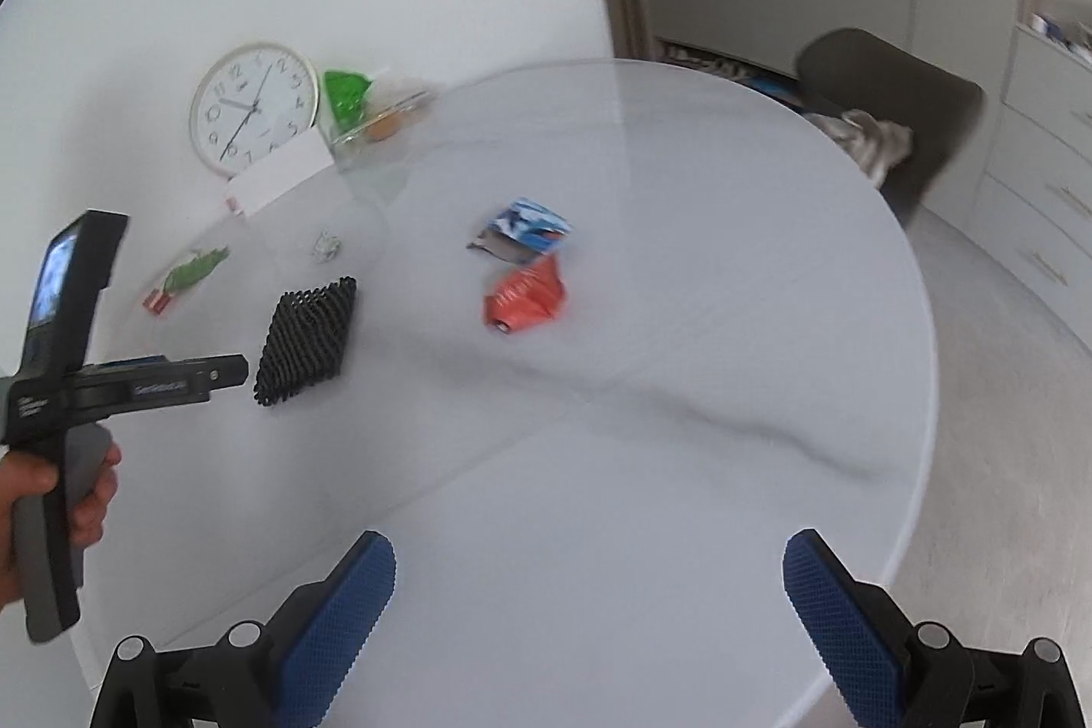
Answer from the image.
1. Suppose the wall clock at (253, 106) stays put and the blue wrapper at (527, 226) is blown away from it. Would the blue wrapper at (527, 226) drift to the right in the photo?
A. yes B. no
A. yes
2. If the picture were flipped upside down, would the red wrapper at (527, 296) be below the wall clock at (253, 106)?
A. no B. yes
A. no
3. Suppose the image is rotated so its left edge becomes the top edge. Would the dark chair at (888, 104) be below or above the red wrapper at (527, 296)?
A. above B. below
B. below
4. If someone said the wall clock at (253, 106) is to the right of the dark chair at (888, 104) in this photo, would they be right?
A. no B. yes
A. no
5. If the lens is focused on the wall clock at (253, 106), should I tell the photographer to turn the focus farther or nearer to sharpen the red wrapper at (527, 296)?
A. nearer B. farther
A. nearer
